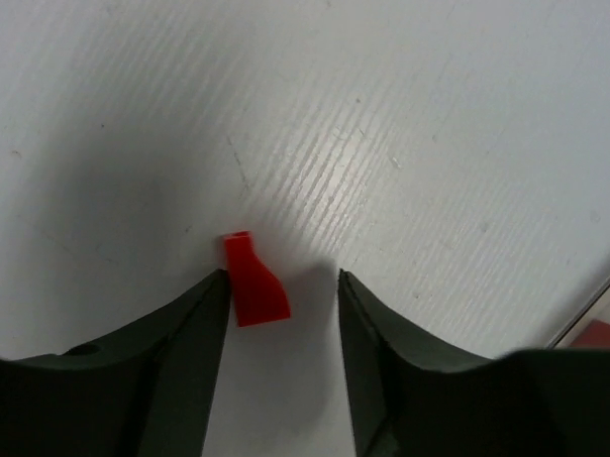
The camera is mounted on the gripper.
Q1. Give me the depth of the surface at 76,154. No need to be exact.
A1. Estimated at 5 inches.

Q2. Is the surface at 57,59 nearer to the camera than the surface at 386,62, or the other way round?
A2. I'd say the surface at 57,59.

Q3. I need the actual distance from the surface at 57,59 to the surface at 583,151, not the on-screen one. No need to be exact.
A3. approx 8 inches

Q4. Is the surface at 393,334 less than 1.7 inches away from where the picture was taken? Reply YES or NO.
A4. NO

